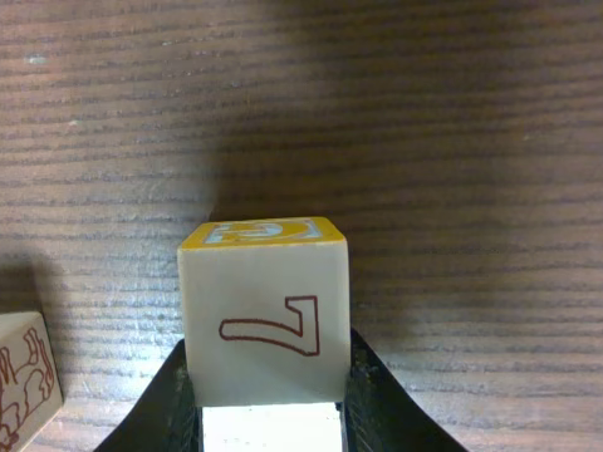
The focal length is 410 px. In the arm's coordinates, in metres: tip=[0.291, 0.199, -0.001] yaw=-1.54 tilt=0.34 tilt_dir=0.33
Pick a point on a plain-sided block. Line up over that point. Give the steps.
Plain-sided block: pixel (264, 268)
Spot straight below the gripper: (257, 373)
Gap right in the image: about 0.002 m
Gap up in the image: about 0.028 m
Image right, in the arm's axes = (cos(yaw), sin(yaw)) = (cos(-1.54), sin(-1.54)) = (0.031, -1.000)
Image up, in the arm's axes = (-sin(yaw), cos(yaw)) = (1.000, 0.031)
Move = gap right * image right + gap up * image up = 0.002 * (0.031, -1.000) + 0.028 * (1.000, 0.031) = (0.028, -0.001) m
New position = tip + move = (0.291, 0.199) + (0.028, -0.001) = (0.319, 0.198) m
Length of the move = sqrt(0.028^2 + (-0.001)^2) = 0.028 m
Lined up already (within 0.02 m)? 0.028 >= 0.02, so no
